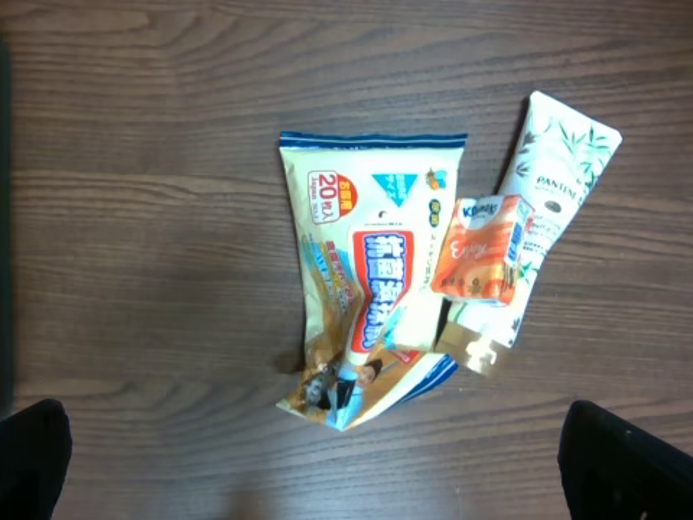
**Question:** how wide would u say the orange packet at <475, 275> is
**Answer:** 5.0 cm.

